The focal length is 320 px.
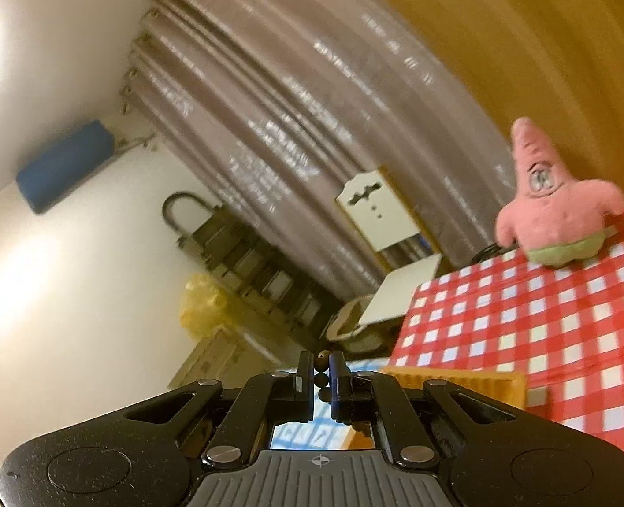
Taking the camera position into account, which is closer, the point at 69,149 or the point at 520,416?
the point at 520,416

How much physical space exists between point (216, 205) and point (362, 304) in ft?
4.267

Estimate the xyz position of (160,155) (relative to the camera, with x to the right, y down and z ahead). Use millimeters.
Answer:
(-1187, -784, 2322)

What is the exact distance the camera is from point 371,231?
5.764ft

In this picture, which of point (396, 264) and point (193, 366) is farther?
point (396, 264)

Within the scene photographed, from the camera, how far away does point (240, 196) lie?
7.357 ft

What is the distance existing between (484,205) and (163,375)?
202.7 centimetres

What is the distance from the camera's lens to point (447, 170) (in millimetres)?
1415

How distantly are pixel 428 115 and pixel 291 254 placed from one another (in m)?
1.428

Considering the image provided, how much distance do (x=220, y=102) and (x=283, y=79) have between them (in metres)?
0.482

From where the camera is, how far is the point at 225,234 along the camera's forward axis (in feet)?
7.655

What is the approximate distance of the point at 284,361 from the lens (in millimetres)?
2139

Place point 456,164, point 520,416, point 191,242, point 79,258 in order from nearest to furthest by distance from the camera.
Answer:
point 520,416 → point 456,164 → point 79,258 → point 191,242

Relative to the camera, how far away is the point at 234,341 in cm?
167.6

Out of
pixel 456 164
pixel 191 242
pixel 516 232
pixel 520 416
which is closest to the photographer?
pixel 520 416

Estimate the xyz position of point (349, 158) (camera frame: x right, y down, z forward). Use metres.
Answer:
(0.185, -0.481, 1.618)

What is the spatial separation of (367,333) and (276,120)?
4.189 ft

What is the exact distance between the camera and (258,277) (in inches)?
91.15

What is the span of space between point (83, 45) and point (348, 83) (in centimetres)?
160.9

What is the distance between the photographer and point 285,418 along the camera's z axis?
0.085 metres

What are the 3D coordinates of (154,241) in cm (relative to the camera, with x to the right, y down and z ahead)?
(-107.4, -9.9, 207.4)

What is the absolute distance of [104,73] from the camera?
5.630 feet

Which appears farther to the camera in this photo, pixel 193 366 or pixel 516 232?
pixel 193 366
